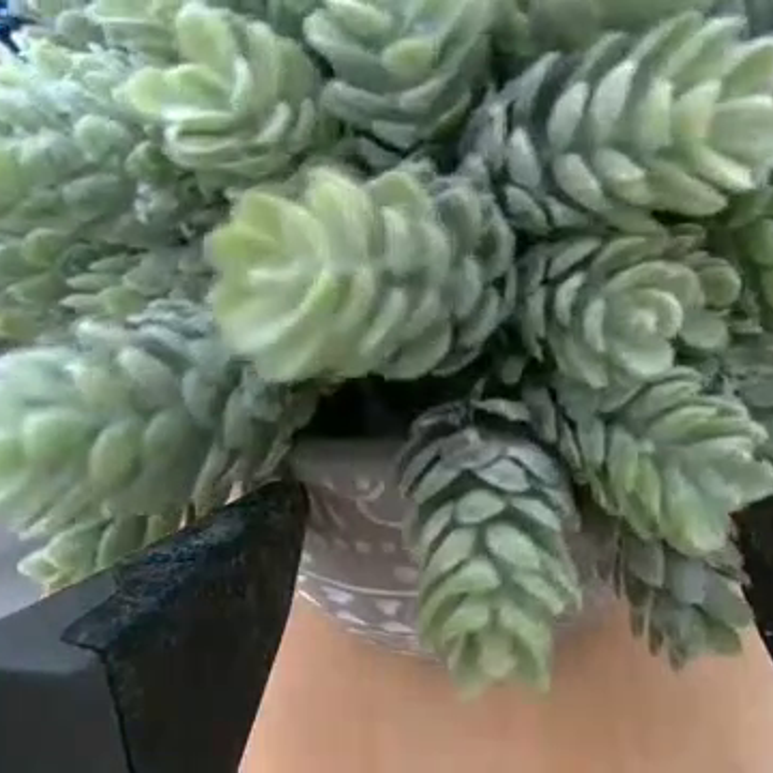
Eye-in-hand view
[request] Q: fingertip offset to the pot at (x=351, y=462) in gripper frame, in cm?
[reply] 3 cm to the left, 1 cm up, 0 cm forward.
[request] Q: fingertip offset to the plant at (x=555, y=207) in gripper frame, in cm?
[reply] 0 cm to the right, 5 cm up, 1 cm back.
